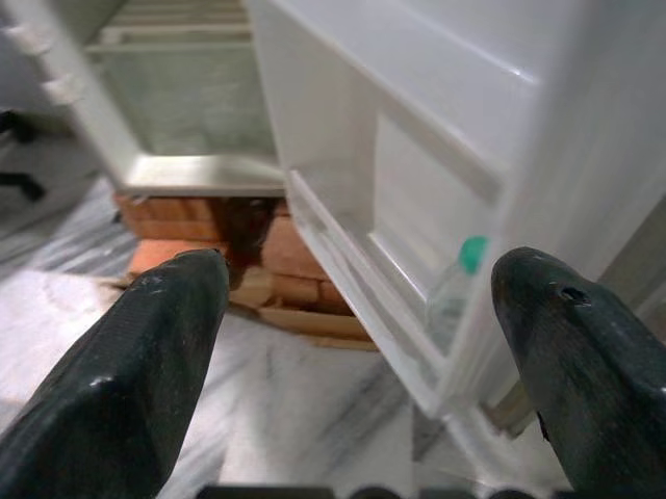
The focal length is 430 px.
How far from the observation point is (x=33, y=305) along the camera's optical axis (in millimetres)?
959

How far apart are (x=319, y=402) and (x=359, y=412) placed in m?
0.077

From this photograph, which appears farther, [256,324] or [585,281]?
[256,324]

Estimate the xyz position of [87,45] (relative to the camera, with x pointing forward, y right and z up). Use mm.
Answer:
(674, -400, 332)

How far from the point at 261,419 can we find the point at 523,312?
2.580ft

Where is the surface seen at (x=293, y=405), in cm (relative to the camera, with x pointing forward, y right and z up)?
(80.0, -7.9, -30.0)

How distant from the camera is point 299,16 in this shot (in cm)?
36.1

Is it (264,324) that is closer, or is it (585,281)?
(585,281)

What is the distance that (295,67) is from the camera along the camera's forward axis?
0.435 m

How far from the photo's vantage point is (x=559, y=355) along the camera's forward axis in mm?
73

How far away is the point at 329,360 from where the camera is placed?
0.850 meters

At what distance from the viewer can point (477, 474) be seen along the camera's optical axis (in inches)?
27.71

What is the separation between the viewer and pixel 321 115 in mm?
478

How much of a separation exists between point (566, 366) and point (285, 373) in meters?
0.813

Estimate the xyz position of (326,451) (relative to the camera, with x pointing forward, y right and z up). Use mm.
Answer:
(747, -16, -362)

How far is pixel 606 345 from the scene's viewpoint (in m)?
0.063

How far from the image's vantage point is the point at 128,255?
1.028 metres

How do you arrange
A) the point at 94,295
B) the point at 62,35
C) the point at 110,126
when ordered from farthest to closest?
the point at 94,295 > the point at 110,126 > the point at 62,35

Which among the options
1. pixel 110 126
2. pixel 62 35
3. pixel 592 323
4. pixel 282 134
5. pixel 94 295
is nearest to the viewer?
pixel 592 323

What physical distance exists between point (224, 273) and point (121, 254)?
105.4 centimetres

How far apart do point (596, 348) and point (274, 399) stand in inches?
31.94
